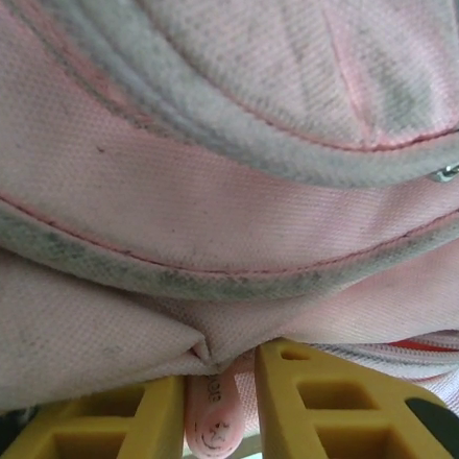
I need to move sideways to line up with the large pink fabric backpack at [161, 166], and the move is 0.8 cm left.
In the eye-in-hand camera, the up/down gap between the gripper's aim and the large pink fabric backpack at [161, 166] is 5.2 cm up.
